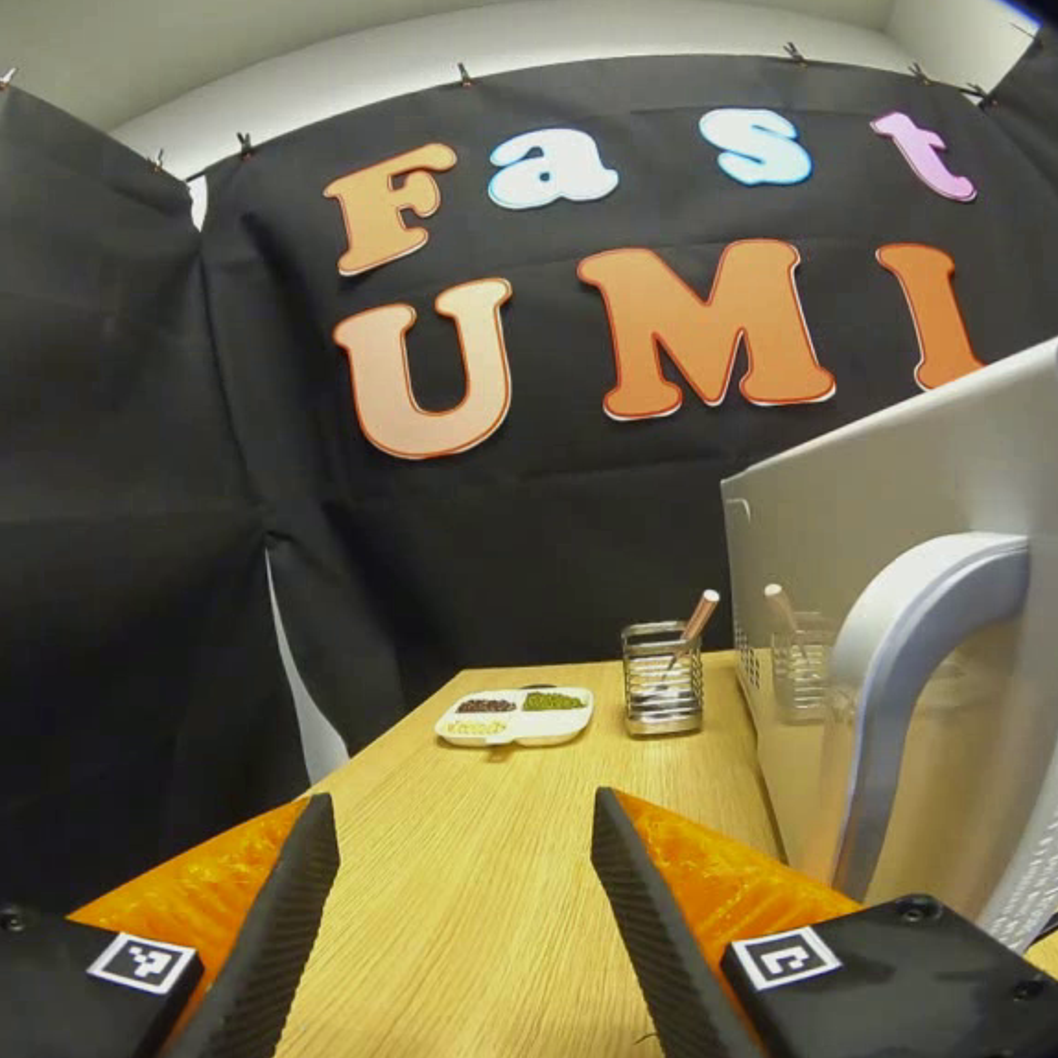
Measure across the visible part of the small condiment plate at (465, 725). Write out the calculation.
True size ≈ 15.9 cm
Opposite edges: (443, 716), (590, 716)
Apparent size = 590 − 443 = 147 px
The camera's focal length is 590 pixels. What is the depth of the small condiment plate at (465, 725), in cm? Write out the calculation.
Depth = focal length × true size / apparent size = 590 × 15.9 / 147 = 63.8 cm
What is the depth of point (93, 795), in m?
0.62
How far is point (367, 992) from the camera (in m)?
0.20
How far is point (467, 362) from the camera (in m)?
0.91
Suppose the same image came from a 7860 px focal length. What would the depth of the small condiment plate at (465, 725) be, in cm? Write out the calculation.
Depth = focal length × true size / apparent size = 7860 × 15.9 / 147 = 850.2 cm
